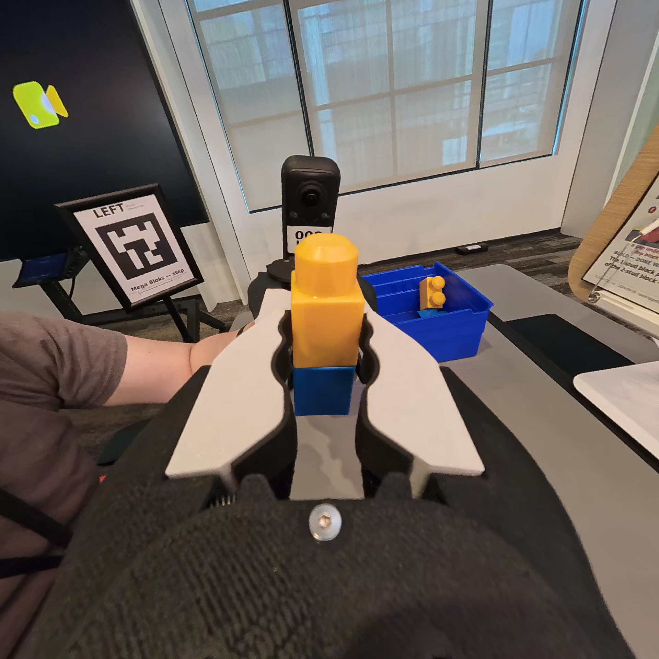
I'm checking: the surface at (310, 141) further than 4 m from the camera? no
What depth would a depth sensor at the camera report for the surface at (236, 181) in meters? around 2.54 m
So how much further back is the surface at (188, 270) than the surface at (396, 373), then in meters? around 0.83 m
What distance is the surface at (551, 197) from the camera at in meters? around 2.79 m
How far would I have to move to get from the surface at (396, 373) to the surface at (551, 197) in a straight line in meters? around 3.74 m
